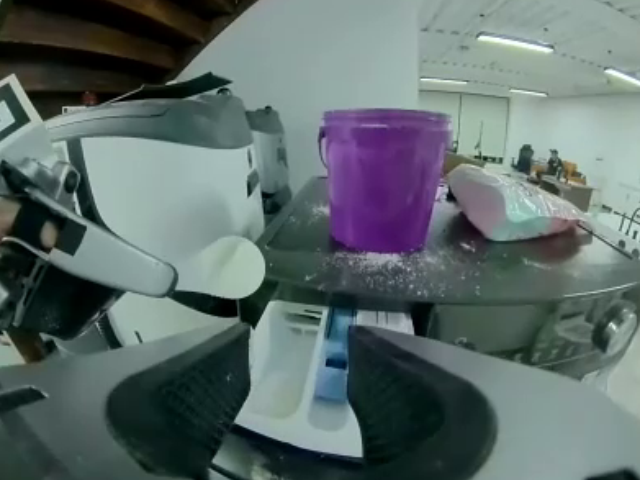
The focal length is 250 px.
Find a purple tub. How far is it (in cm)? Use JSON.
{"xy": [388, 181], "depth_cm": 25.8}
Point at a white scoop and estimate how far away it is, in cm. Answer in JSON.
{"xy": [213, 269], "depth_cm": 17.3}
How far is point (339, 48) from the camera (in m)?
1.392
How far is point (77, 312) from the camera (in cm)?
13.3
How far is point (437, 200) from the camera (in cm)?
49.5
